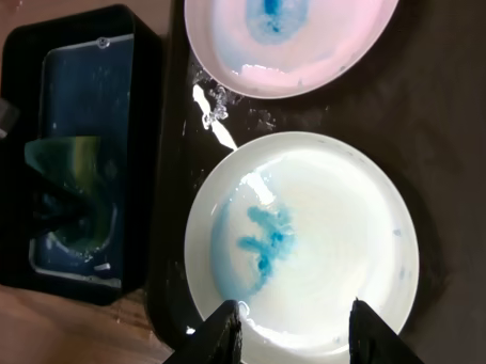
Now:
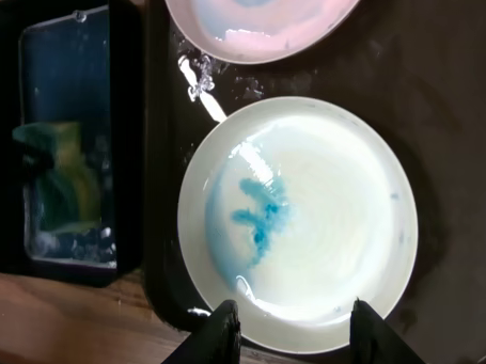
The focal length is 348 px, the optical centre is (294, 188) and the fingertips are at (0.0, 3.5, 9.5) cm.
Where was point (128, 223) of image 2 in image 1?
[136, 243]
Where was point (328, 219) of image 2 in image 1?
[332, 250]
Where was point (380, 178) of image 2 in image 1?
[383, 214]
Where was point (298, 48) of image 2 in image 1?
[311, 87]
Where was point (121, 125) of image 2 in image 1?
[136, 147]
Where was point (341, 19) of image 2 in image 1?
[353, 63]
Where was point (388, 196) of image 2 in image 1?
[391, 232]
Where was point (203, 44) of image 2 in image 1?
[219, 75]
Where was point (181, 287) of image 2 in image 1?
[181, 309]
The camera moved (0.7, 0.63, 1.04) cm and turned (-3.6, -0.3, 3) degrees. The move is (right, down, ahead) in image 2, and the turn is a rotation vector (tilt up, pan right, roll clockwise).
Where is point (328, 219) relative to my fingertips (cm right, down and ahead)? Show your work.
In image 1: (332, 250)
Lens distortion: small
Without the rotation = (332, 250) rotated by (3.6, 0.3, -3) degrees = (336, 226)
Disparity in x = 336 - 328 = 8 px, too small to triangulate
Estimated depth ≈ 25.7 cm
Right of the camera = (x - centre x) * depth / focal length = (328 - 294) * 25.7 / 348 = 2.5 cm
Down from the camera = (y - centre y) * depth / focal length = (219 - 188) * 25.7 / 348 = 2.3 cm
Offset = (right, down, depth) - fingertips = (2.5, 2.3, 25.7) - (0.0, 3.5, 9.5) = (2.5, -1.2, 16.2) cm
Between the fingers? no
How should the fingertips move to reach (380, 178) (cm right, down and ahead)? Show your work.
In image 1: (383, 214)
Lens distortion: small
Without the rotation = (383, 214) rotated by (3.6, 0.3, -3) degrees = (385, 187)
Disparity in y = 187 - 178 = 9 px, too small to triangulate
Estimated depth ≈ 24.2 cm
Right of the camera = (x - centre x) * depth / focal length = (380 - 294) * 24.2 / 348 = 6.0 cm
Down from the camera = (y - centre y) * depth / focal length = (178 - 188) * 24.2 / 348 = -0.7 cm
Offset = (right, down, depth) - fingertips = (6.0, -0.7, 24.2) - (0.0, 3.5, 9.5) = (6.0, -4.2, 14.7) cm
Between the fingers? no
